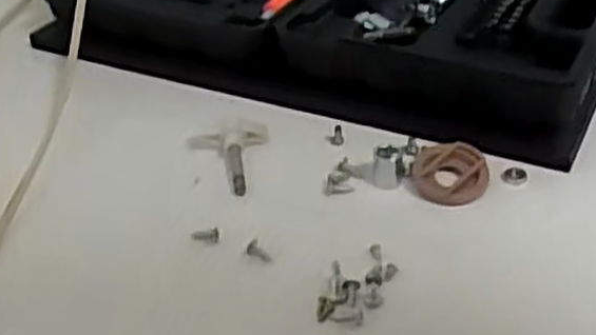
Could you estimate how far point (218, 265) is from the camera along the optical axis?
34.3 cm

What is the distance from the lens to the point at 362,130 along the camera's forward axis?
420 mm

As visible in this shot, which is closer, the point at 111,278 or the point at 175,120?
the point at 111,278

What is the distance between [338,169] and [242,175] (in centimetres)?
4.6

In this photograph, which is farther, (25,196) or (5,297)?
(25,196)

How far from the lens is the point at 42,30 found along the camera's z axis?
0.513 meters

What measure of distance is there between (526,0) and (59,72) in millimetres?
278

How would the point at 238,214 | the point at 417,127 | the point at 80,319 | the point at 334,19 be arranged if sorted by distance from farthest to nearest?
the point at 334,19 → the point at 417,127 → the point at 238,214 → the point at 80,319

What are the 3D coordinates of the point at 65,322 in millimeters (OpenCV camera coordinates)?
(-92, 62, 331)

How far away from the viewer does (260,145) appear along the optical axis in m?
0.408

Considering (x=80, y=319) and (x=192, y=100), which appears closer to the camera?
(x=80, y=319)

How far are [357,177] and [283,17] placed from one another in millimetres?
114

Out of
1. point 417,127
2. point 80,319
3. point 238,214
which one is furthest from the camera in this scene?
point 417,127

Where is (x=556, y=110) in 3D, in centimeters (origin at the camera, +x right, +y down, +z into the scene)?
(12.1, -2.7, 37.4)

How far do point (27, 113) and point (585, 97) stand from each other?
313 mm

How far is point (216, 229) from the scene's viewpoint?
35.8 cm

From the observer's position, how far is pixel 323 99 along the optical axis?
427 millimetres

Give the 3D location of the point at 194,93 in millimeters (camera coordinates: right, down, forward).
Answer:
(-59, -42, 462)

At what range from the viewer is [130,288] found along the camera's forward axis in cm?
33.9

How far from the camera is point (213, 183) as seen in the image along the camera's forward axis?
0.390 metres

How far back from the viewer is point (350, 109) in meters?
0.420

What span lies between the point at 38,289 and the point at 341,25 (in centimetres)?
20.8

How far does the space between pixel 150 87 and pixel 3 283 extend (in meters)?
0.169
